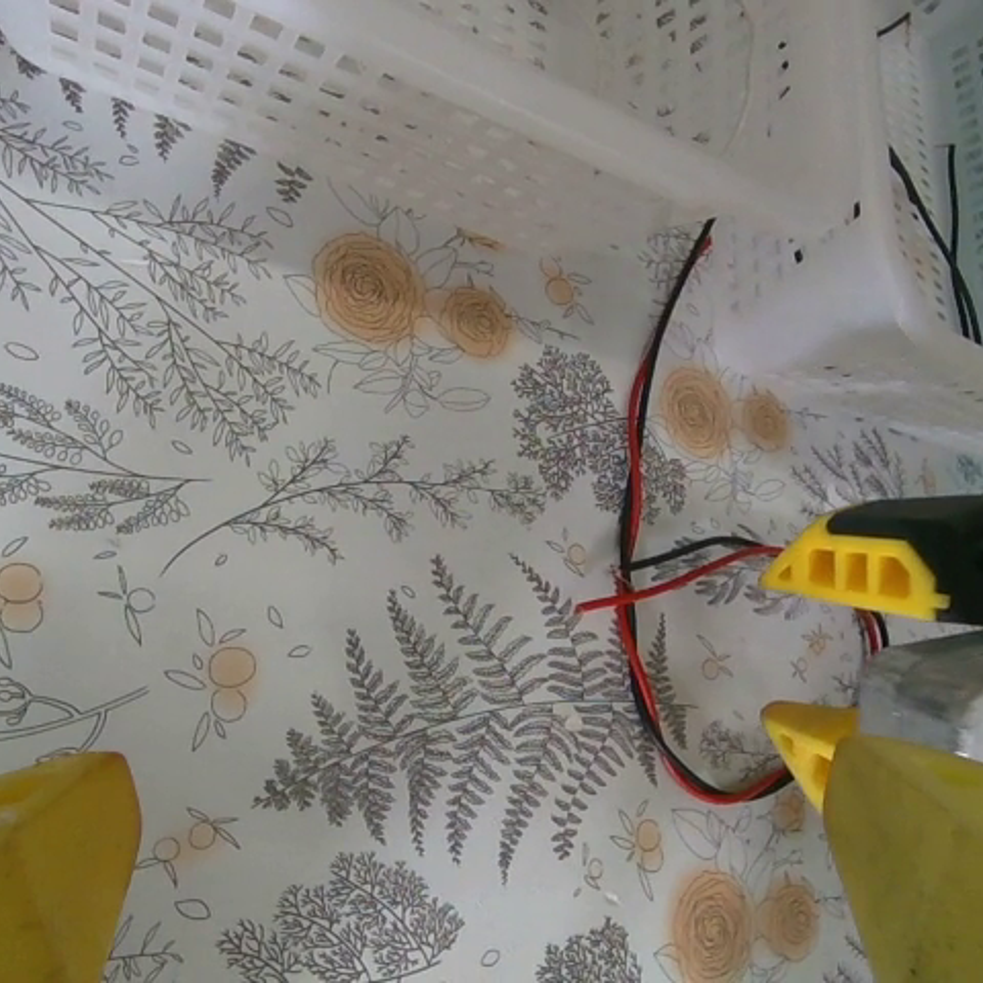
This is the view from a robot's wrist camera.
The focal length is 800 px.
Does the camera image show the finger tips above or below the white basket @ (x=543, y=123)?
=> below
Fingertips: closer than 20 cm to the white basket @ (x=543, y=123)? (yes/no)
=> yes
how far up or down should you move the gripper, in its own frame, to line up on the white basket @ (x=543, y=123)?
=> 6.9 cm up
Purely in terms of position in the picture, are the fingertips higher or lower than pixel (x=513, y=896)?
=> higher
